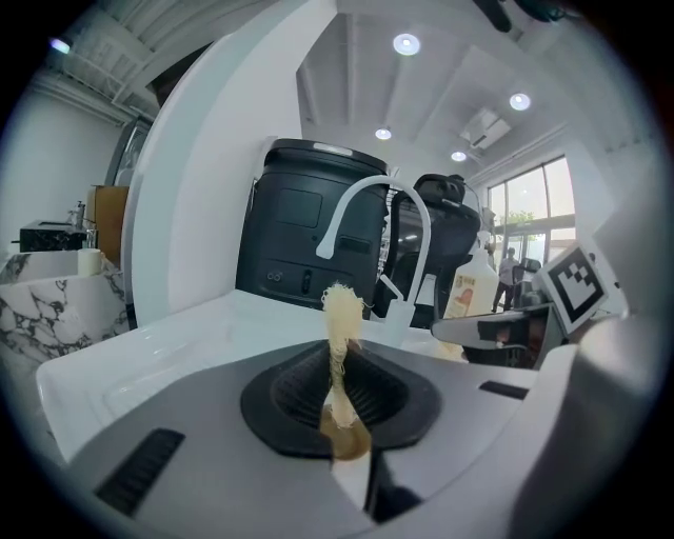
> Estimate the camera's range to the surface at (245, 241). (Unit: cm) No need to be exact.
Around 53 cm.
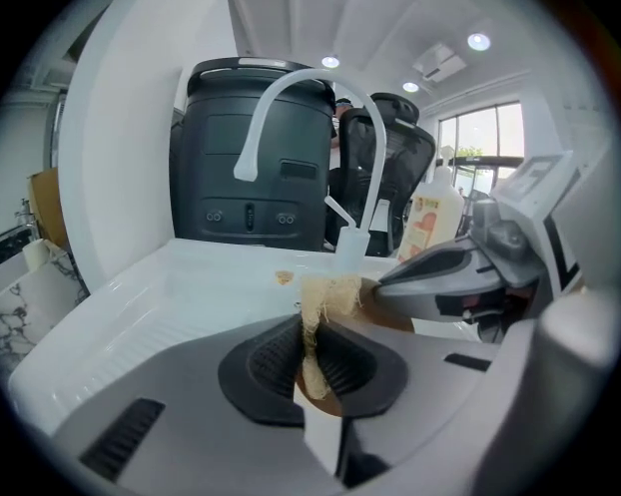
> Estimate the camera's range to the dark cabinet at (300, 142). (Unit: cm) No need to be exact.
Around 40 cm.
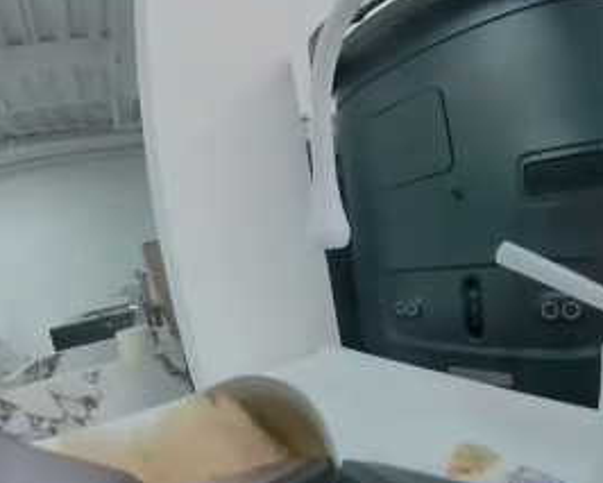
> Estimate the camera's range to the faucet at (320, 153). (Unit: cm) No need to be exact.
Around 23 cm.
